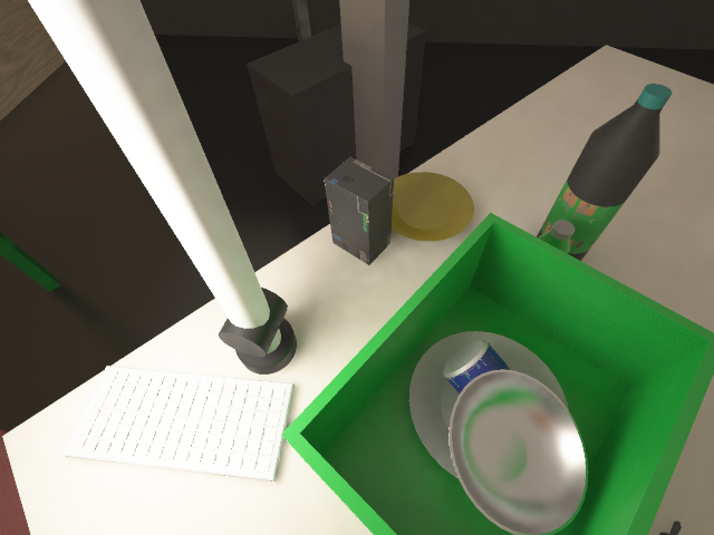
<question>How much farther than the box at column 359, row 208 is the plate at column 430, row 206 from the camera? Measure in centimeters. Leave out the unit.</question>
<answer>18.3</answer>
<question>Depth check: which is nearer the camera, the spot at column 330, row 449 or the bowl at column 518, row 453?</question>
<answer>bowl at column 518, row 453</answer>
<question>Find the distance between the spot at column 417, row 424 and the camera. Measure in centimeters. Leave out the unit.</question>
<answer>53.0</answer>
<question>how far apart the plate at column 430, row 206 and the bowl at column 518, row 453
Measure in centimeters. Leave out the unit.</question>
<answer>48.0</answer>
<question>For the spot at column 449, row 74 and the spot at column 647, row 346, which is farther from the camera?</question>
<answer>spot at column 449, row 74</answer>
<question>Where along the depth axis is the bottle at column 609, row 169, counting from the camera? Measure in centimeters. Leave out the unit.</question>
<answer>52.6</answer>
<question>Could you tell me how far apart the bottle at column 609, row 169 and the spot at column 193, row 437 really are? Measure in centimeters. Leave out the unit.</question>
<answer>68.0</answer>
<question>How far from the box at column 359, row 208 is the spot at column 330, row 449? Measure in centimeters. Leave out the unit.</question>
<answer>35.4</answer>
